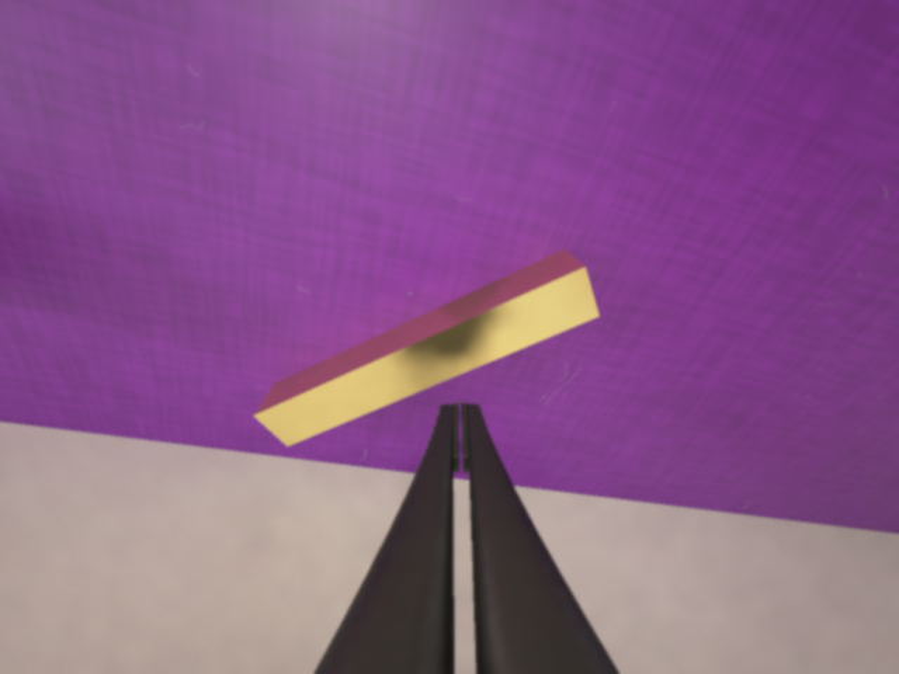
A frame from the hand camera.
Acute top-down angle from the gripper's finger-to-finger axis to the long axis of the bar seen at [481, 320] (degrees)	24°
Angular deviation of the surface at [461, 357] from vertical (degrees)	90°
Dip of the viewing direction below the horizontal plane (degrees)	59°
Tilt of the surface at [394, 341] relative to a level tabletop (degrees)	90°
